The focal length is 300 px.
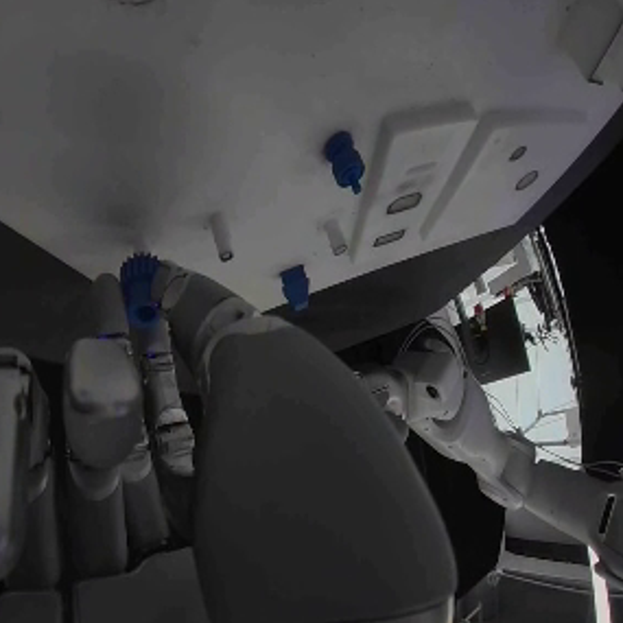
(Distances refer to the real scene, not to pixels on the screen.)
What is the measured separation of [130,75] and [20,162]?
1.77 inches

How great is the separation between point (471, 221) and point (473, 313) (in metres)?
1.621

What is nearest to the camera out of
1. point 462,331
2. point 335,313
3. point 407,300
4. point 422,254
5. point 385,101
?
point 385,101

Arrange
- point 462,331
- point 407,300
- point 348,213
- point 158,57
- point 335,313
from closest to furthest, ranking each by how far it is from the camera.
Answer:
point 158,57
point 348,213
point 335,313
point 407,300
point 462,331

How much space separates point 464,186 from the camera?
192 millimetres

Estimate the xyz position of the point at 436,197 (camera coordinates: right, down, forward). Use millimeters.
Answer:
(91, -66, 206)

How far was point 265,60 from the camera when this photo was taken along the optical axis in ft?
0.278

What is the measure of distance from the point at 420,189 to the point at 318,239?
0.072 meters

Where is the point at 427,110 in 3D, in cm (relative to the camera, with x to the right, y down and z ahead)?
(5.9, -7.7, 13.1)

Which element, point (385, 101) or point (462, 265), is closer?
point (385, 101)

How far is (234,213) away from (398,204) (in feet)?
0.336

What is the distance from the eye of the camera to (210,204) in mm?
132

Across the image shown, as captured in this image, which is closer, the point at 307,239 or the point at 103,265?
the point at 103,265

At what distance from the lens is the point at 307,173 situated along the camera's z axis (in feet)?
0.469

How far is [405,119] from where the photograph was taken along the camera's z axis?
130mm

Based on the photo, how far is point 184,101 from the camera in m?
0.083

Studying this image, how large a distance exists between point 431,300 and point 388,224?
400mm

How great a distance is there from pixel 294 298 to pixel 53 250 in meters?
0.160

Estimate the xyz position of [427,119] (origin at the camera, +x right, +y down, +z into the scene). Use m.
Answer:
(0.059, -0.073, 0.132)

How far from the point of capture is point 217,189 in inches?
4.93

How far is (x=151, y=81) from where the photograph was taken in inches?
2.82

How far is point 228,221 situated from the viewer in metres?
0.148

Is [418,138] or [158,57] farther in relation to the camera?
[418,138]
